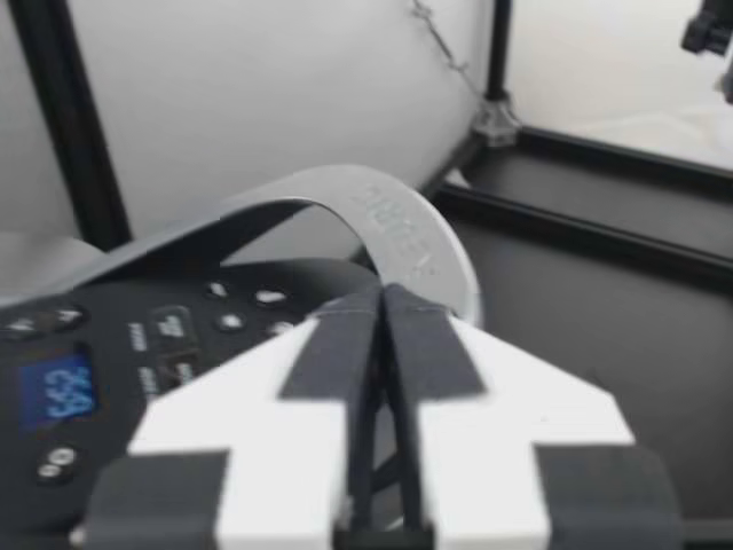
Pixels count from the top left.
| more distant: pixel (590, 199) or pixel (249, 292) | pixel (590, 199) |
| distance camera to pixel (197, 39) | 42cm |
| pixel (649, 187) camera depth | 72cm |
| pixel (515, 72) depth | 86cm |
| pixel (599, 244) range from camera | 65cm |
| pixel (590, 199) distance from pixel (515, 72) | 23cm |
